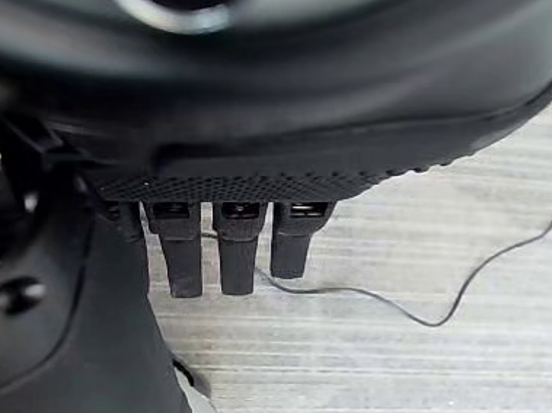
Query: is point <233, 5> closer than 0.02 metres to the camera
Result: nope
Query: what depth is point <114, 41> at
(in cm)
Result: 5 centimetres
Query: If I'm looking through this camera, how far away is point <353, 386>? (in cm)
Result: 64 centimetres
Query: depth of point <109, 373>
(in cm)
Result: 6 centimetres
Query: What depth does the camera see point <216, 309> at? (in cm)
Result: 62 centimetres
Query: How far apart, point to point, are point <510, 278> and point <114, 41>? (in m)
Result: 0.78 metres
